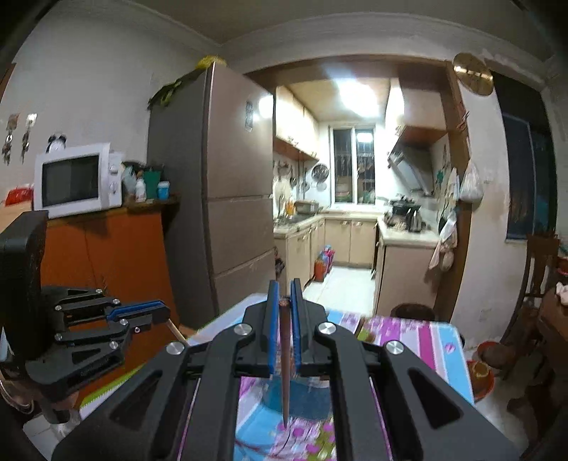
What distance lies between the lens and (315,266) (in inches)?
109.02

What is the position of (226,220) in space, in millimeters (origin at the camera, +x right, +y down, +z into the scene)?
(-284, -68, 1015)

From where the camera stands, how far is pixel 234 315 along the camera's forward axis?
2.306 ft

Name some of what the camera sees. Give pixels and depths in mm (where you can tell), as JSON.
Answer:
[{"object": "microwave", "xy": [76, 179]}, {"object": "holder", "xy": [301, 394], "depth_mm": 287}, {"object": "wooden chair", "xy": [532, 279]}]

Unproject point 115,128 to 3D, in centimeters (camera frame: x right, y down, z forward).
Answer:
(-99.9, -62.4, 86.4)

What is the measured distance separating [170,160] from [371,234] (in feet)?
8.753

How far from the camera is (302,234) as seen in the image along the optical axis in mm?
2231

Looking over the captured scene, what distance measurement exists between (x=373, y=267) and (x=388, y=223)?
994mm

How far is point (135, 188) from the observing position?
798mm

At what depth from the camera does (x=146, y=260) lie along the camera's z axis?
866mm

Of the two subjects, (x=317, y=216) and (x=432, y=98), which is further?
(x=317, y=216)

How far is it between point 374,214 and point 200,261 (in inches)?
106.22

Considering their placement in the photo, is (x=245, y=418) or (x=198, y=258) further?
(x=198, y=258)

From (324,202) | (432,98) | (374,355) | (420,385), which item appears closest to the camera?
(420,385)

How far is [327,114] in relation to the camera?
9.552ft

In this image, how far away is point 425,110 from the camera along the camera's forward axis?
1212 mm

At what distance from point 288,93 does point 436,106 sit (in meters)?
1.596

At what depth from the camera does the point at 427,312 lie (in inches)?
52.85
